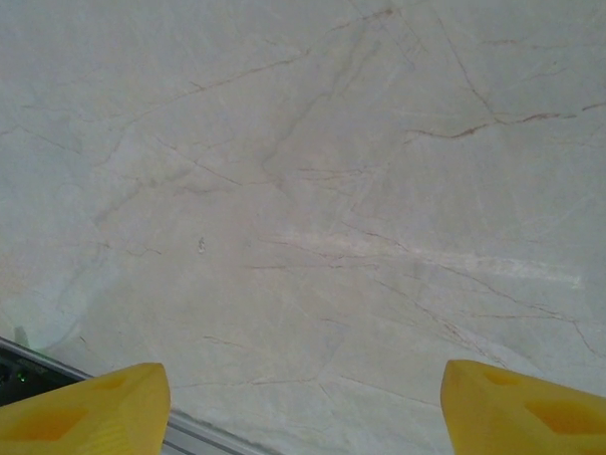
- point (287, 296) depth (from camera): 22 cm.
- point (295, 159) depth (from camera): 19 cm.
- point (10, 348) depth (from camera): 43 cm.
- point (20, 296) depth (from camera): 37 cm.
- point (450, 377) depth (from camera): 9 cm.
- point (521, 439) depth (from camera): 6 cm.
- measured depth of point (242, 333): 25 cm.
